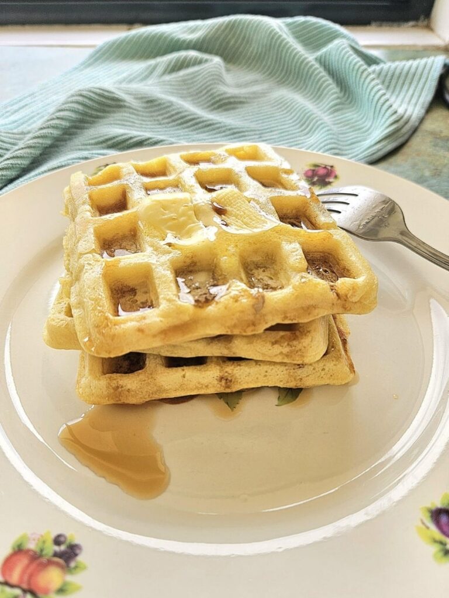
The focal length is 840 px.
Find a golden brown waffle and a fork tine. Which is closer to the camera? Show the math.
Golden brown waffle: pixel (203, 250), depth ≈ 29.6 cm
Fork tine: pixel (339, 191), depth ≈ 39.1 cm
Comparison: 29.6 < 39.1
Answer: golden brown waffle
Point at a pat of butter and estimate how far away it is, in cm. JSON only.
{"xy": [173, 216], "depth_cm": 31.1}
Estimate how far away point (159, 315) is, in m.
0.276
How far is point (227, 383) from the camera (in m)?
0.299
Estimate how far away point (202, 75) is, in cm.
52.4
